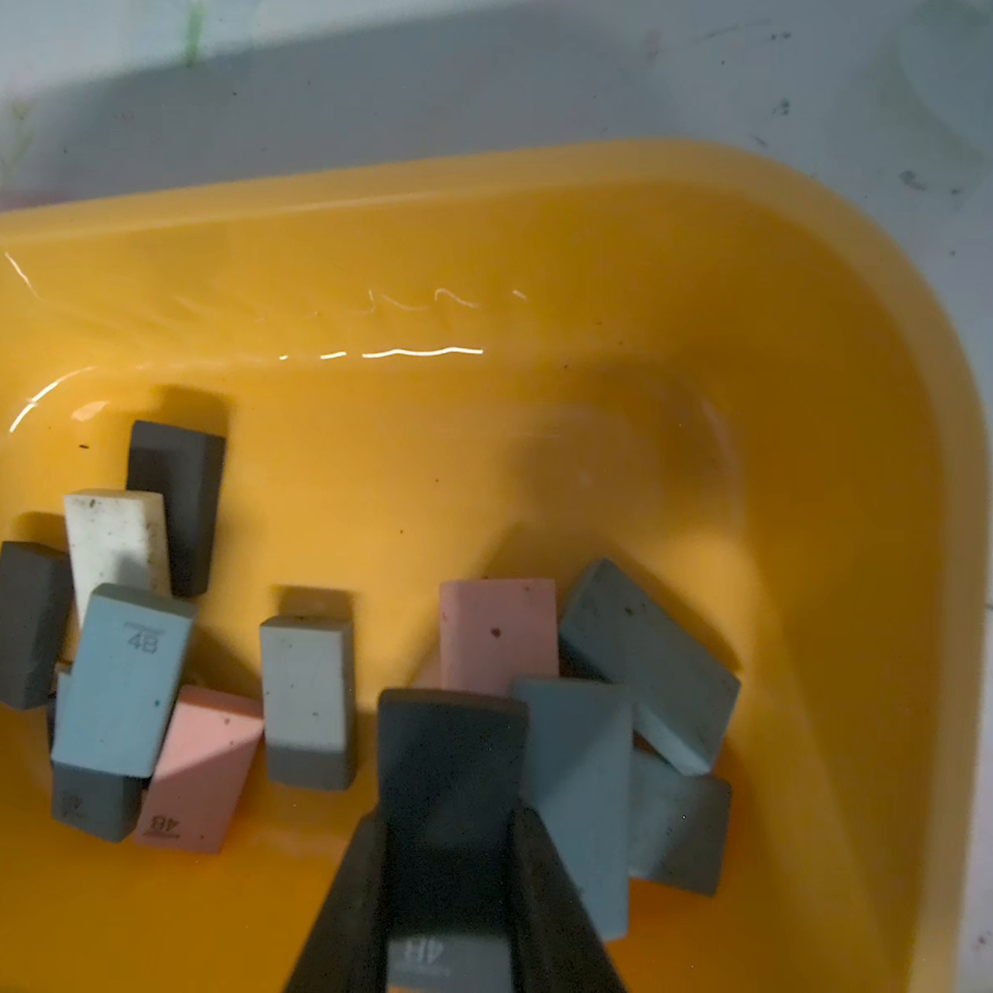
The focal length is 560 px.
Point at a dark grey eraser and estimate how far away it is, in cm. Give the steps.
Pixel: (32, 587)
Endpoints: (9, 705), (42, 545)
Size in pixels = √((42 − 9)² + (705 − 545)²) = 163 px
Actual size ≈ 4.7 cm
Depth = focal length × actual size / size in pixels = 560 × 4.7 / 163 = 16.1 cm
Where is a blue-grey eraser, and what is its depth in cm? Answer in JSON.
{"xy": [622, 643], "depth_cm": 12.8}
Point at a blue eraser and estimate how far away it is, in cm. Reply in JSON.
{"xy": [678, 804], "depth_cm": 12.8}
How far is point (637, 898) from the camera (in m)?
0.14
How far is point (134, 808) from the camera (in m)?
0.16
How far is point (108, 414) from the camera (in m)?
0.17
